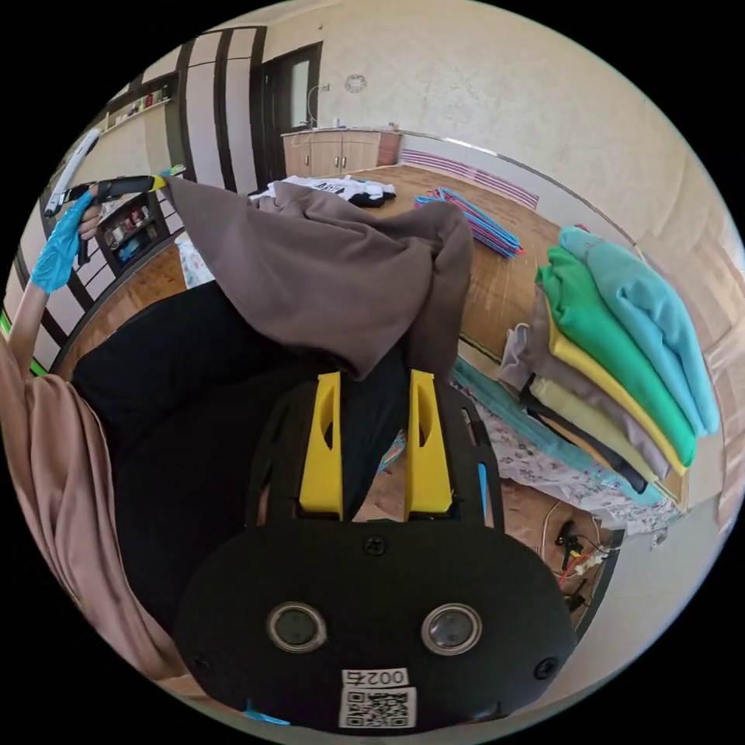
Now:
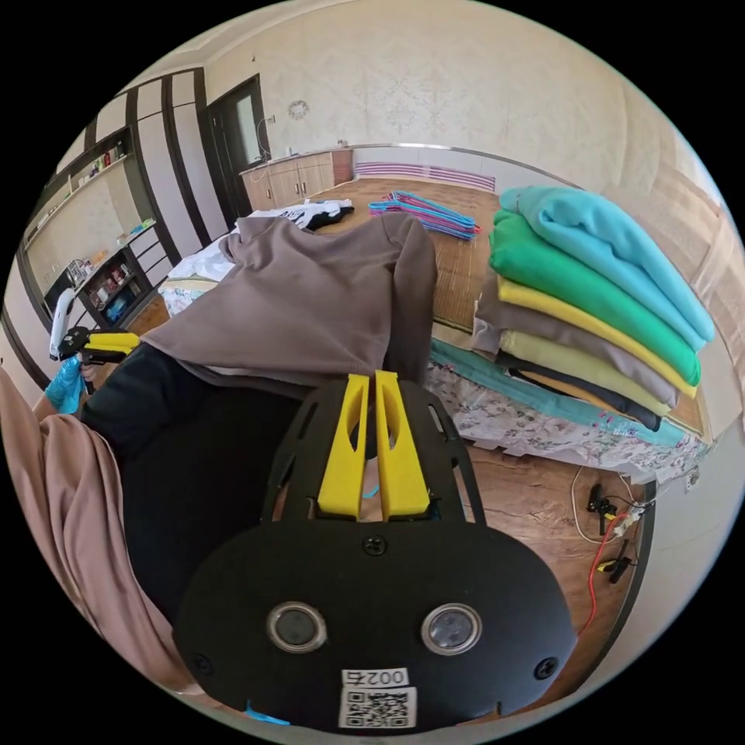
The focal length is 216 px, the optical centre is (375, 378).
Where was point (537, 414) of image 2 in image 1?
[537, 450]
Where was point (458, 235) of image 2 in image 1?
[498, 251]
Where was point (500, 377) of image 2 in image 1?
[515, 412]
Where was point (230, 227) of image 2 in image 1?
[261, 188]
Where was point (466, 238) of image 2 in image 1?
[506, 256]
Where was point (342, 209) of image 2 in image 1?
[385, 194]
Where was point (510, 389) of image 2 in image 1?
[521, 425]
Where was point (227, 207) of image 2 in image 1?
[261, 166]
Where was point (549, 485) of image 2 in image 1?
[525, 512]
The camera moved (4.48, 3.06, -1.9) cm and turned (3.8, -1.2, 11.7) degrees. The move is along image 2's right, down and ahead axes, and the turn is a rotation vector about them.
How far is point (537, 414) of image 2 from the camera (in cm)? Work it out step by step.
Same point in image 1: (537, 450)
Lens distortion: too large to triangulate
Estimated depth ≈ 37.8 cm
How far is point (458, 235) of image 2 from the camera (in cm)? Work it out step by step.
Same point in image 1: (498, 251)
Lens distortion: too large to triangulate
Estimated depth ≈ 58.9 cm
